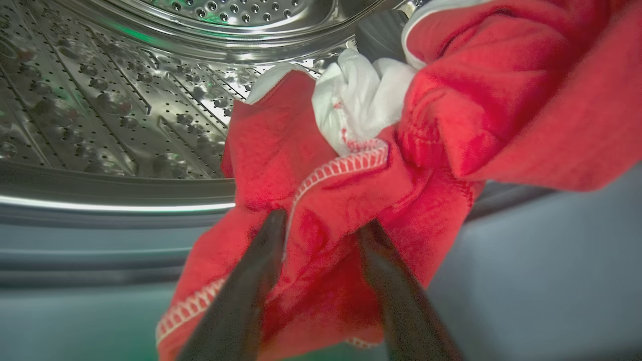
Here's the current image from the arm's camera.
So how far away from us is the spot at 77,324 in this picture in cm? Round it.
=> 8 centimeters
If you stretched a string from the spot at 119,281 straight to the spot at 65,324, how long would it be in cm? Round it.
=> 2 centimeters
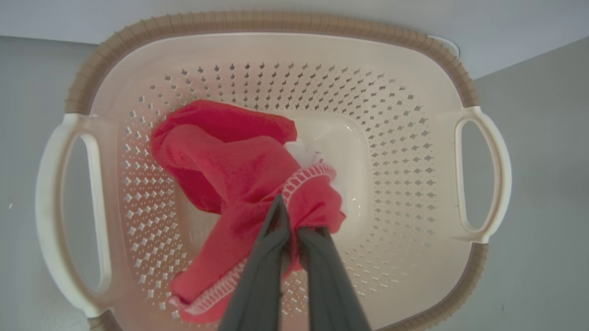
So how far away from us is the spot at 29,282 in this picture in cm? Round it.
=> 23 centimeters
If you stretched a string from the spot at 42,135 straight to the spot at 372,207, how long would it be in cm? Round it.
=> 35 centimeters
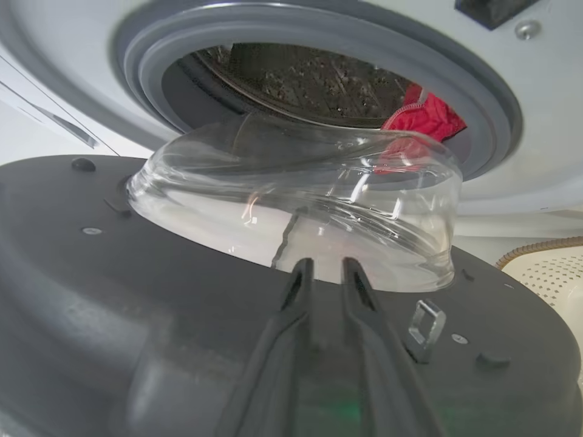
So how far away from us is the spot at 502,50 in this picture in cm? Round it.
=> 11 centimeters
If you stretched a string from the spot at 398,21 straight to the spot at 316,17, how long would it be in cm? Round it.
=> 3 centimeters
